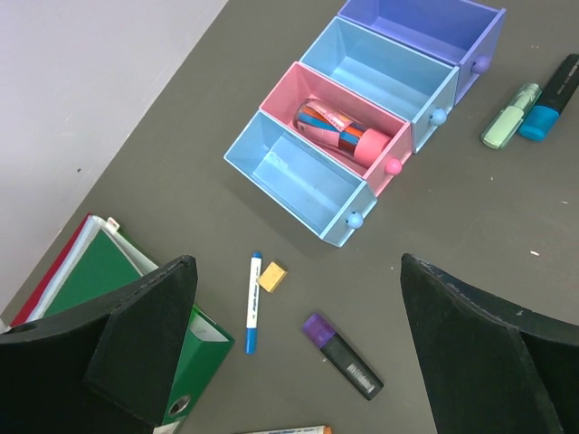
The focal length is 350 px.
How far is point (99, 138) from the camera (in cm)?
56.3
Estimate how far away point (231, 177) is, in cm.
50.7
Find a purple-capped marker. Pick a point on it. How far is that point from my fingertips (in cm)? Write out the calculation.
Where the fingertips would meet: at (296, 263), depth ≈ 14.9 cm
Purple-capped marker: at (342, 355), depth ≈ 38.3 cm
Ahead = object depth − fingertip depth = 38.3 − 14.9 = 23.4 cm
Right of the fingertips ≈ 5.1 cm
Down from the fingertips ≈ 13.1 cm
Straight-line distance = √(ahead² + right² + down²) = √(23.4² + 5.1² + 13.1²) = 27.3 cm
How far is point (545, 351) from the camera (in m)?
0.060
